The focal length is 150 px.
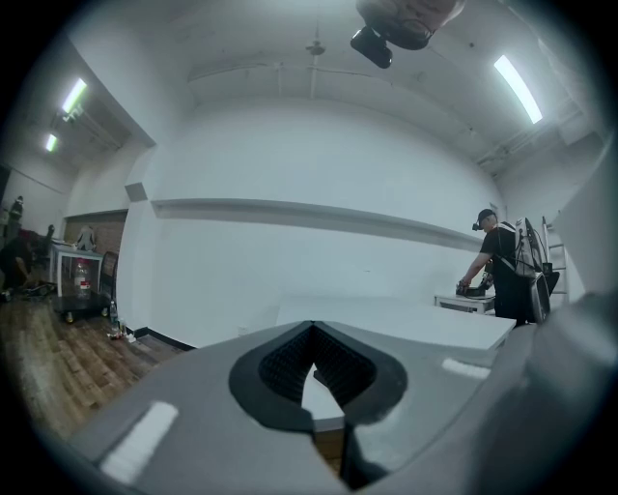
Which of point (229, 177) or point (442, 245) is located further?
point (442, 245)

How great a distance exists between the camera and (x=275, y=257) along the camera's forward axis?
3.666 ft

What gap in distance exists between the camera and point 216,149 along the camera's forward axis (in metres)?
1.092

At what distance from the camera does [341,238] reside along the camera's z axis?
118.2 cm

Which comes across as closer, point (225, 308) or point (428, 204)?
point (225, 308)

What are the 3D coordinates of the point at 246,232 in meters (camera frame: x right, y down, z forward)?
(-0.518, -0.121, 1.126)

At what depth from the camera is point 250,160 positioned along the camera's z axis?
3.597 feet

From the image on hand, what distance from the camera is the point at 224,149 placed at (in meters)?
1.096

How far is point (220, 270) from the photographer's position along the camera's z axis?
1069mm

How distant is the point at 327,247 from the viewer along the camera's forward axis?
1.162 meters

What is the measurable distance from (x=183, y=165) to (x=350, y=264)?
1.825m

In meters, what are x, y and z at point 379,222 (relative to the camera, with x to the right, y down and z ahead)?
(0.615, -0.221, 1.228)

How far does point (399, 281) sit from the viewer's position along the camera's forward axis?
1178 mm

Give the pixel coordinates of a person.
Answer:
(502,266)

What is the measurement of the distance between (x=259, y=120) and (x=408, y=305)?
2119mm

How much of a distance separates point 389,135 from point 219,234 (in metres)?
2.012

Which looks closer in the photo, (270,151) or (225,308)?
(225,308)

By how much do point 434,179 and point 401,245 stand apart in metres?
0.924
